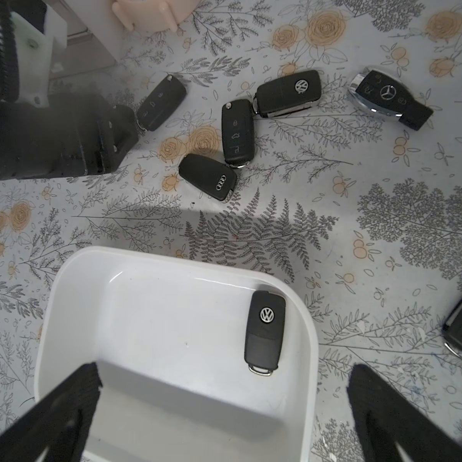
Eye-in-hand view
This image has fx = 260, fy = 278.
**Horizontal alignment with the storage box at pixel (161, 320) requires moving which way, left or right? Tell me briefly.**
For the storage box at pixel (161, 320), it's left.

**From the fingertips, how far forward (along the gripper axis) is the storage box at pixel (161, 320)? Tell me briefly.**
Estimated 14.8 centimetres.

